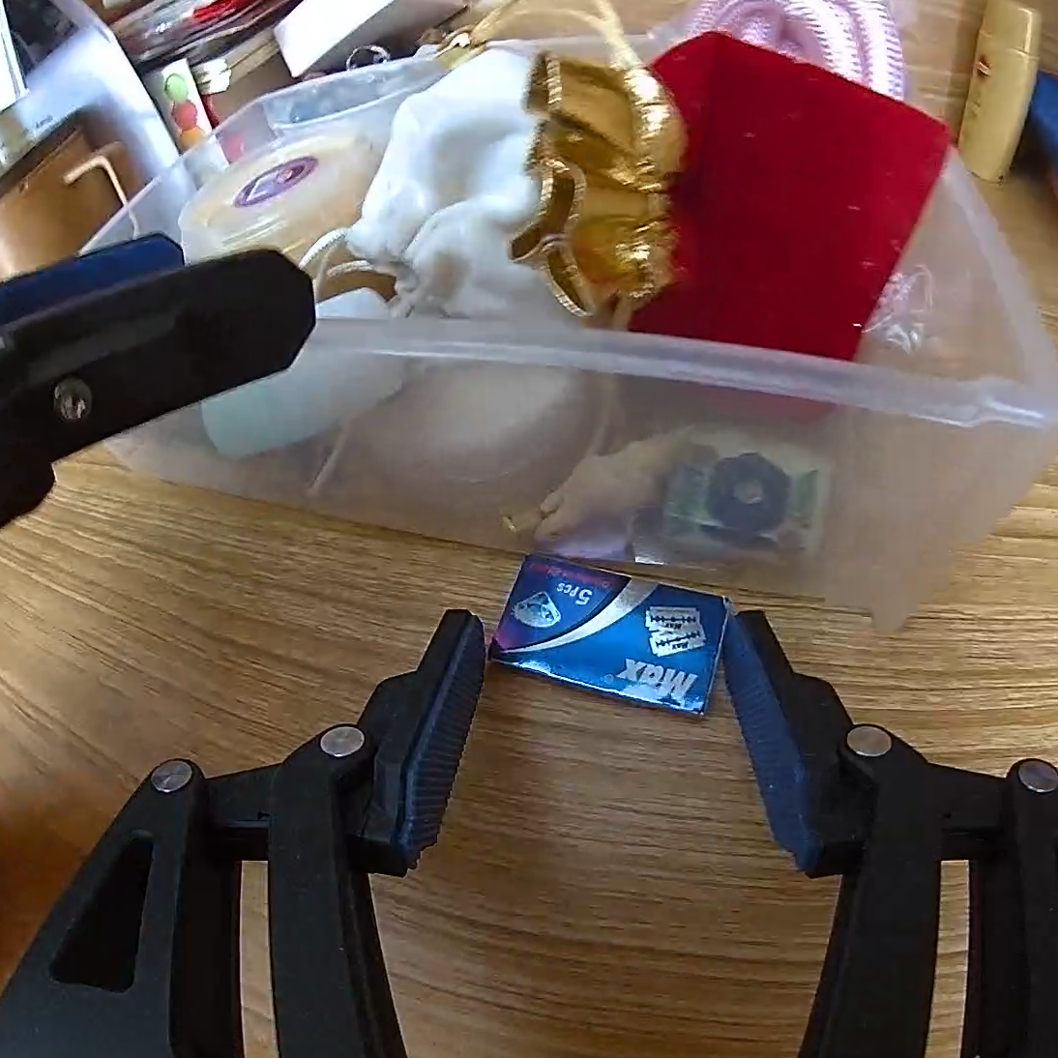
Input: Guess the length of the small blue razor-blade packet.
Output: 1.9 inches
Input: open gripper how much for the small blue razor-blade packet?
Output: 1.0 inches
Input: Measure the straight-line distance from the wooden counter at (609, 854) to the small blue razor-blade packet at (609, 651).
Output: 1.7 inches
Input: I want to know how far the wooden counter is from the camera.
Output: 4.1 inches
